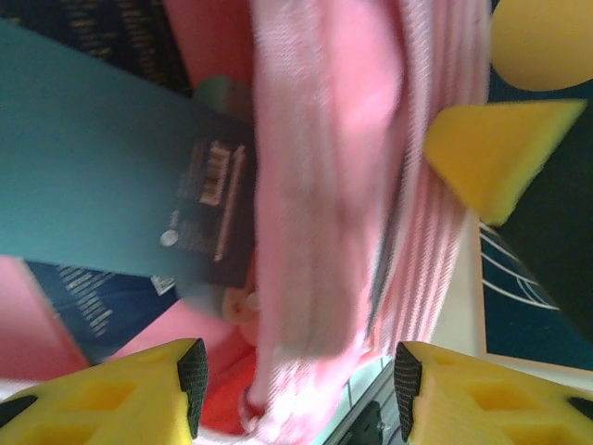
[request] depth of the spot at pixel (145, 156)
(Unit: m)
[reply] 0.169m
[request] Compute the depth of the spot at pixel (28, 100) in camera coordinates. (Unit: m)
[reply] 0.139m
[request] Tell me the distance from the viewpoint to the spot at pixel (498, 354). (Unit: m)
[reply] 0.618m
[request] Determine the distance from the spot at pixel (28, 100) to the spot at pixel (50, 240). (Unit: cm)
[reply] 5.5cm
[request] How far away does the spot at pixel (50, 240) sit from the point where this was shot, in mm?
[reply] 148mm
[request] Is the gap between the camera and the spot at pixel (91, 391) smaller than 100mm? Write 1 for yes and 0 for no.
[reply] 1
